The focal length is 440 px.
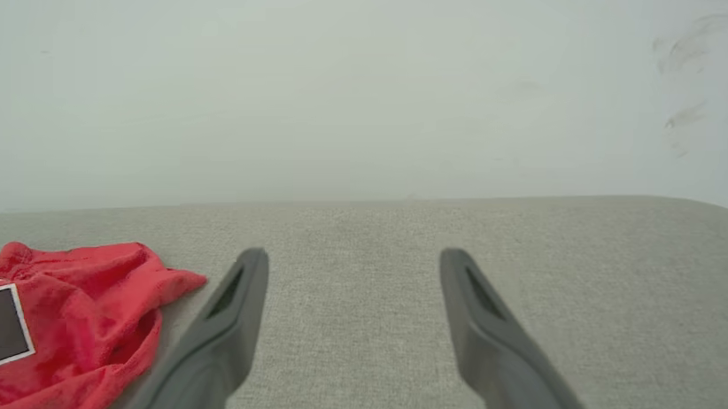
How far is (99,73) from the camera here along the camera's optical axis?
60.3 centimetres

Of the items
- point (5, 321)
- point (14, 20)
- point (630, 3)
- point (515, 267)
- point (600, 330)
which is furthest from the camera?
point (14, 20)

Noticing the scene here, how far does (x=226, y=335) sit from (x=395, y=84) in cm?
54.1

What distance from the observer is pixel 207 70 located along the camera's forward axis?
1.940 feet

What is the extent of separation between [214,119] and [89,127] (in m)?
0.202

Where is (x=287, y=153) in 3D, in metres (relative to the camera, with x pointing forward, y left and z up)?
(0.642, 0.114, 0.075)

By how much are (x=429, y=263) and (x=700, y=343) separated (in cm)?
18.7

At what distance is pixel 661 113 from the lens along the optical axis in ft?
1.900

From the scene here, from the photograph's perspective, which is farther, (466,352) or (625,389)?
(625,389)

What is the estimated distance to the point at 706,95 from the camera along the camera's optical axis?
1.848ft

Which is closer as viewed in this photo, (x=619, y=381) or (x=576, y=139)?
(x=619, y=381)

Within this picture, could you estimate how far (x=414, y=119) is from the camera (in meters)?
0.606

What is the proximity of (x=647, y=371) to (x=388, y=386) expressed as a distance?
0.513 feet

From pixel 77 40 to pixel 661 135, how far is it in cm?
79.9

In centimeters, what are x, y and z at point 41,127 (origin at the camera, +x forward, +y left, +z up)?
(64.8, 49.8, 12.1)

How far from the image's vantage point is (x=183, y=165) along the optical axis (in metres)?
0.662

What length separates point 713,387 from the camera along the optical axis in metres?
0.244

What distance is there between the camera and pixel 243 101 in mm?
608

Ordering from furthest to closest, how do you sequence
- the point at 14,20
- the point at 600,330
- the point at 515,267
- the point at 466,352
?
the point at 14,20 > the point at 515,267 > the point at 600,330 > the point at 466,352

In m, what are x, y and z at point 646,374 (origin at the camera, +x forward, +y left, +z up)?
(0.254, -0.169, -0.101)

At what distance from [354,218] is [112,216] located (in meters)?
0.284

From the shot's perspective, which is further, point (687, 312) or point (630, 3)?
point (630, 3)

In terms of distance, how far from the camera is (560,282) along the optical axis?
328 mm
